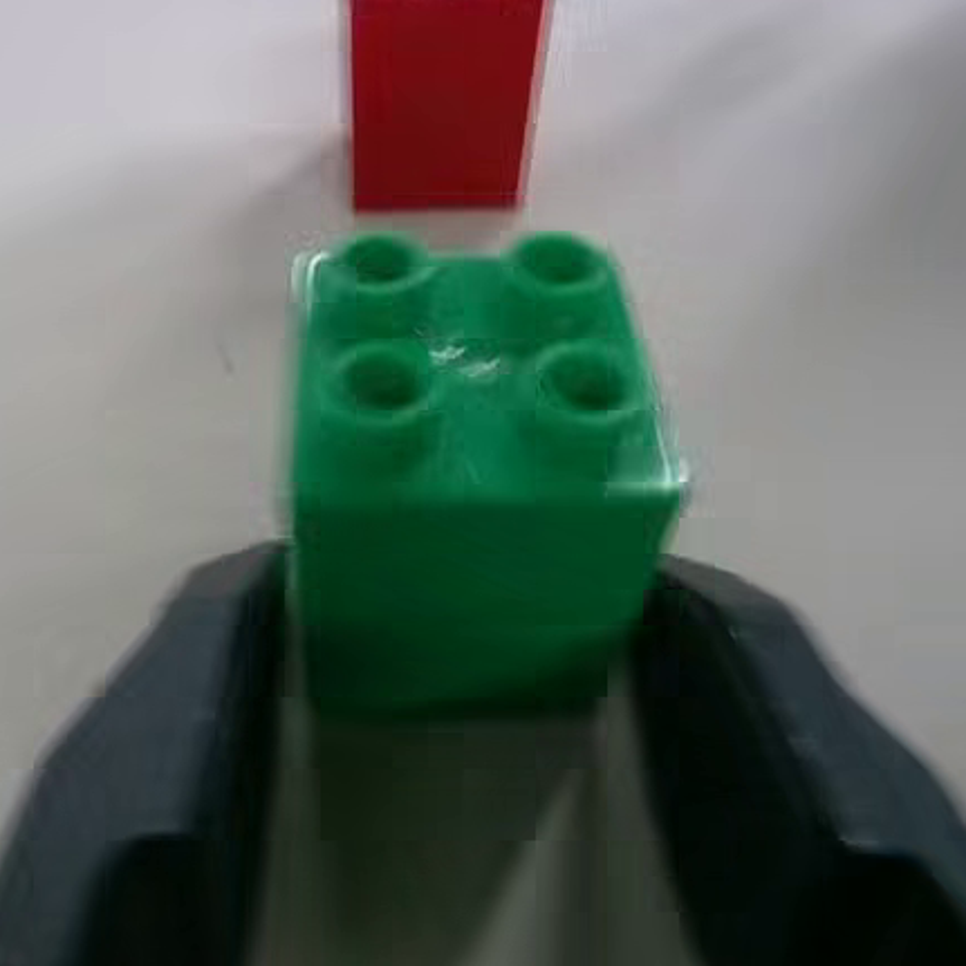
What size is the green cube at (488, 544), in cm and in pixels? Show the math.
Real size ≈ 4.7 cm
Opposite edges: (488, 256), (488, 711)
Apparent size = 711 − 256 = 455 px
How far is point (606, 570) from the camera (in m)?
0.081
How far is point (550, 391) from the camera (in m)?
0.077
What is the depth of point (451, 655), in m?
0.092
